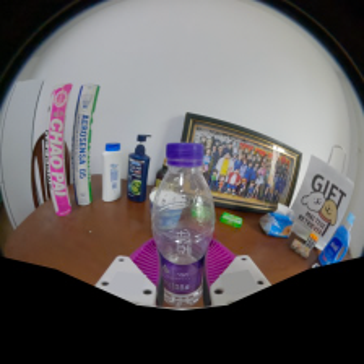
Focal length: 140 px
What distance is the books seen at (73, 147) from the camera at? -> It's roughly 31.2 centimetres from the lens.
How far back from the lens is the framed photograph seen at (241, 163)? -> It's roughly 54.7 centimetres from the lens.
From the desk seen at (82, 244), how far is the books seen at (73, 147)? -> I get 27.1 centimetres.
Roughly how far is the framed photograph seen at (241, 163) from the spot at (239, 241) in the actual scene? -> Best guess: 31.0 centimetres.
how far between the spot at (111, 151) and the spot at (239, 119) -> About 52.7 centimetres, straight-line.
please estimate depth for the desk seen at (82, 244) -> The depth is 25.2 centimetres.
